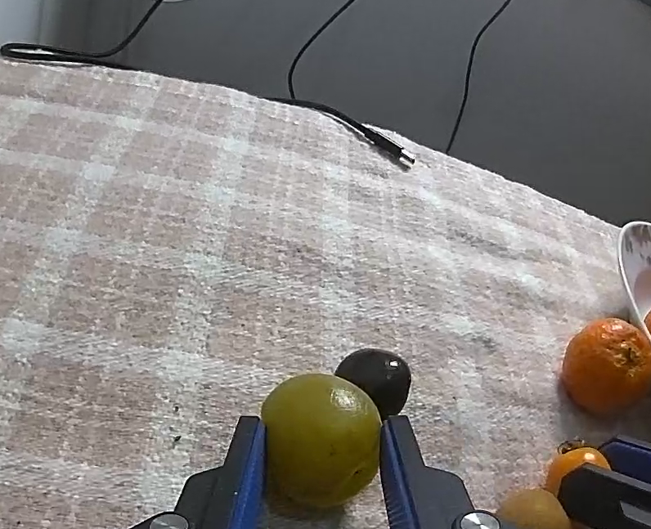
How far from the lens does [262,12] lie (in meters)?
0.46

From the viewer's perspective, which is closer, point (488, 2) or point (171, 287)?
point (171, 287)

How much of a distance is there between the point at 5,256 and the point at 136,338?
54 millimetres

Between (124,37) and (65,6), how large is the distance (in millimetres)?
91

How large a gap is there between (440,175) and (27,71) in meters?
0.23

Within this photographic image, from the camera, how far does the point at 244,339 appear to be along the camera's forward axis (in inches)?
5.98

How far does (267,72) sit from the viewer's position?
507mm

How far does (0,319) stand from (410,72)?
1.601ft

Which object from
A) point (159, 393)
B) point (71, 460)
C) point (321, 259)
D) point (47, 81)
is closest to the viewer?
point (71, 460)

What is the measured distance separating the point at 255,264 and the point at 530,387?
0.376 feet

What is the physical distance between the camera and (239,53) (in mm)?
488

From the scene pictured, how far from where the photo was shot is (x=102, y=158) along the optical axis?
184mm

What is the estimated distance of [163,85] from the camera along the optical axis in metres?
0.23

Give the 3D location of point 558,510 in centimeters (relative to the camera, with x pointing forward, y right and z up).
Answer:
(12.4, 6.9, -7.1)

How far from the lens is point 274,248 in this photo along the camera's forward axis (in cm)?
18.2

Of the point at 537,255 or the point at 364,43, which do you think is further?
the point at 364,43

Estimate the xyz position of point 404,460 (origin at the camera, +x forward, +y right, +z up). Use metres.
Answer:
(0.098, 0.017, -0.041)

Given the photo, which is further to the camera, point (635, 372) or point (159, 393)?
point (635, 372)

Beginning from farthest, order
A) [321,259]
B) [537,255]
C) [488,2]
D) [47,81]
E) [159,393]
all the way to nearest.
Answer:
[488,2], [537,255], [47,81], [321,259], [159,393]

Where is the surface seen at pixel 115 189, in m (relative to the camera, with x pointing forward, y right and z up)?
(0.175, -0.078, 0.029)

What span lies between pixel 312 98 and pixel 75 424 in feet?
1.56

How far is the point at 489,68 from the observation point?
513mm

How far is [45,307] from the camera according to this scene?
132 millimetres
